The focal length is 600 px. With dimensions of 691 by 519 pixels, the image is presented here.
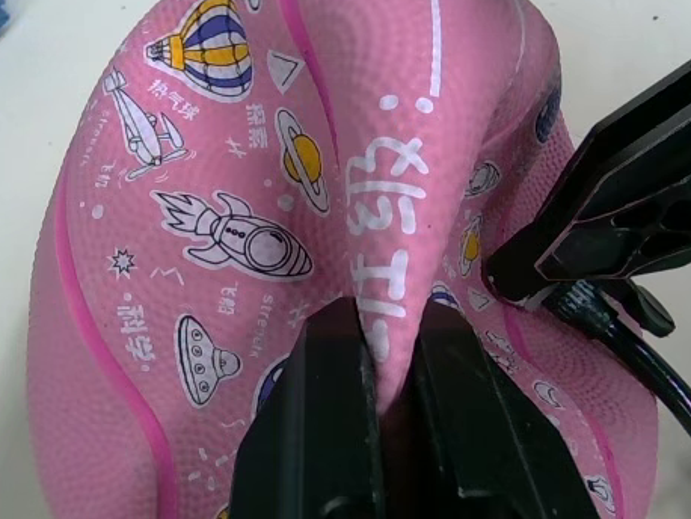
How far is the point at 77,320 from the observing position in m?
0.117

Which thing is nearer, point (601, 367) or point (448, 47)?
point (448, 47)

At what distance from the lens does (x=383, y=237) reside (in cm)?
7.3

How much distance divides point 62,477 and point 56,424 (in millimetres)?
10

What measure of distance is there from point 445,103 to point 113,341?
78 mm

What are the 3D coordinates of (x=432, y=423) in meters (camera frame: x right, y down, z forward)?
(0.009, 0.018, 0.065)

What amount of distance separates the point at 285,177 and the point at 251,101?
0.058 feet

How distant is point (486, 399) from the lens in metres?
0.066

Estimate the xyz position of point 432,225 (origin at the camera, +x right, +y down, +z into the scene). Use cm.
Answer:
(1.1, -0.4, 7.4)

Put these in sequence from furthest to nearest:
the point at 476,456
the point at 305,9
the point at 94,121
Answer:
the point at 94,121 > the point at 305,9 > the point at 476,456

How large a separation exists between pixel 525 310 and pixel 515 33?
0.066 meters

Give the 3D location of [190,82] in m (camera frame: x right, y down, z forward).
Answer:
(-0.034, -0.038, 0.127)

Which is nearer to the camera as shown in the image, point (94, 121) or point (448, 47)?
point (448, 47)

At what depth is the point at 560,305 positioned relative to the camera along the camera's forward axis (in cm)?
14.3

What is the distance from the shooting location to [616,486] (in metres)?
0.113

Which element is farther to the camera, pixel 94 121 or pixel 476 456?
pixel 94 121

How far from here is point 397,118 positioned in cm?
7.6

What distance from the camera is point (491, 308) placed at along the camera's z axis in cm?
14.0

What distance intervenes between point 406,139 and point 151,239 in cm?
6.5

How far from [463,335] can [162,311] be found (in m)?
0.066

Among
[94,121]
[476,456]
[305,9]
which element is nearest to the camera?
[476,456]

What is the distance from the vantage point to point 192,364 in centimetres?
11.3

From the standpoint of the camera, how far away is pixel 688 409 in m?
0.142
